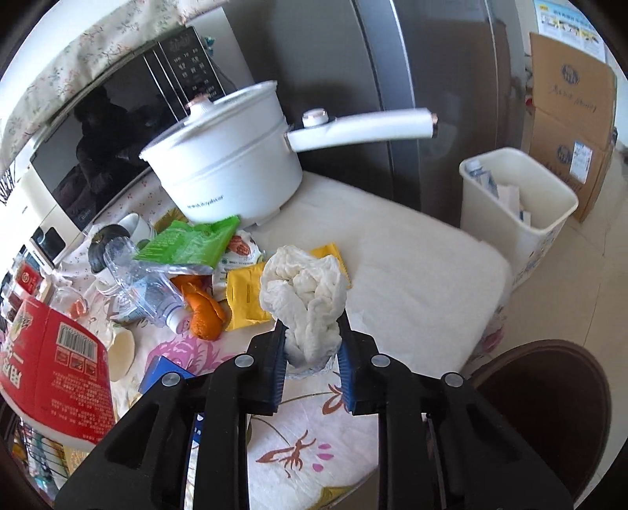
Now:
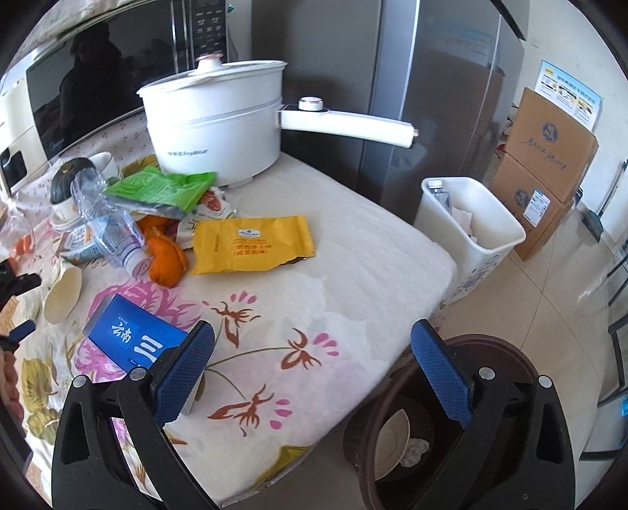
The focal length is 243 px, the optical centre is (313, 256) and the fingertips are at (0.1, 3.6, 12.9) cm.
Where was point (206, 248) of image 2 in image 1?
[238, 300]
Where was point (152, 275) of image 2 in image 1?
[194, 331]
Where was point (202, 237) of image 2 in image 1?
[233, 289]
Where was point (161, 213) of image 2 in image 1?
[191, 271]
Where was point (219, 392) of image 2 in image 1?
[265, 439]
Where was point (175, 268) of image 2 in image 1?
[214, 322]
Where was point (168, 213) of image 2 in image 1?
[197, 270]
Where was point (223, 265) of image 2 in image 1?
[257, 316]
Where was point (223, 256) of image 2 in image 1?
[255, 306]
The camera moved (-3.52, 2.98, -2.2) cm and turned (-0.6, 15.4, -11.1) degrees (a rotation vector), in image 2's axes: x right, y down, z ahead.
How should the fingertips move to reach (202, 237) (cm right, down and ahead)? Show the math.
Match in image 1: (233, 289)
Lens distortion: too large to triangulate
Estimated depth: about 24.2 cm
Right of the camera: about -12.1 cm
Down from the camera: about -2.0 cm
From the fingertips = (right, down, depth) - fingertips = (-12.1, -2.0, 24.2) - (0.1, 3.6, 12.9) = (-12.2, -5.6, 11.3) cm
Between the fingers? no
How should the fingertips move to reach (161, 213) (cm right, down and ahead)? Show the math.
Match in image 1: (191, 271)
Lens distortion: too large to triangulate
Estimated depth: about 23.4 cm
Right of the camera: about -17.4 cm
Down from the camera: about -4.9 cm
From the fingertips = (right, down, depth) - fingertips = (-17.4, -4.9, 23.4) - (0.1, 3.6, 12.9) = (-17.5, -8.5, 10.5) cm
Between the fingers? no
